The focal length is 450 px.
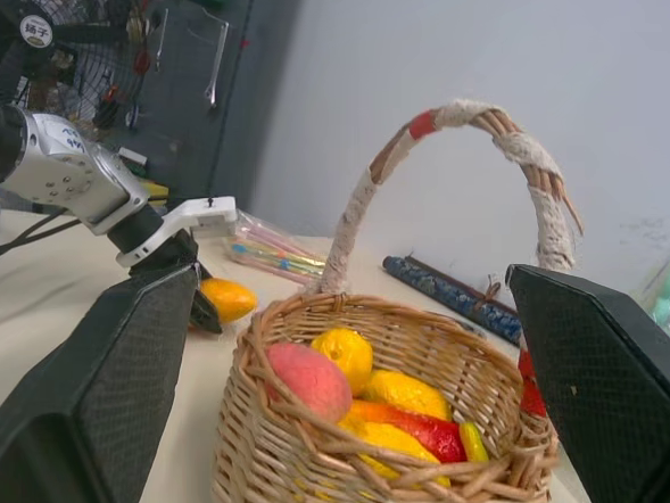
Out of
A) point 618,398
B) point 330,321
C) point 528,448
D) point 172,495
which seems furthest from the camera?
point 330,321

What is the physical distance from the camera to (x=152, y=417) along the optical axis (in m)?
0.07

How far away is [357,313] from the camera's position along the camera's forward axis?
0.36m

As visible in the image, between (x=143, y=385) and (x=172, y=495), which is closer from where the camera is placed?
(x=143, y=385)

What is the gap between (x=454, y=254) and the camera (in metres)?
0.82

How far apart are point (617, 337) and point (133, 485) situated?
76 mm

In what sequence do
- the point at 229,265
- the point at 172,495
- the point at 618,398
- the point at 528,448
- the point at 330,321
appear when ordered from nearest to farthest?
the point at 618,398, the point at 528,448, the point at 172,495, the point at 330,321, the point at 229,265

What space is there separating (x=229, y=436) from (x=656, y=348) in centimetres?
22.7

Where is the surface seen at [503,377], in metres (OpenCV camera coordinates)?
(0.120, 0.090, 0.322)

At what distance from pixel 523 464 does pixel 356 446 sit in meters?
0.07

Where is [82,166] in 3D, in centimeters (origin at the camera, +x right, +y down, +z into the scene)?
(-18.7, -6.3, 32.6)

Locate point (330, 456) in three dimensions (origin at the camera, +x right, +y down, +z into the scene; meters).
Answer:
(-0.002, 0.088, 0.192)

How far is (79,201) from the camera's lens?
0.34 meters

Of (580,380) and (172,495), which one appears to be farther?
(172,495)

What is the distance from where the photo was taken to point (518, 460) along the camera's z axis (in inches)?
7.65

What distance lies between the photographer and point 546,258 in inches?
7.74

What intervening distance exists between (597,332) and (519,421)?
0.474 feet

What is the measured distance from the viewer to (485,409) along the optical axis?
0.33m

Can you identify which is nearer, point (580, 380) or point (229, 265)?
point (580, 380)

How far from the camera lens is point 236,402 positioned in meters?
0.24

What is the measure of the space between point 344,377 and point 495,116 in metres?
0.17

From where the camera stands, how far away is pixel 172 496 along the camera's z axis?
250 mm

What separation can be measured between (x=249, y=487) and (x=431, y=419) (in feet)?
0.48
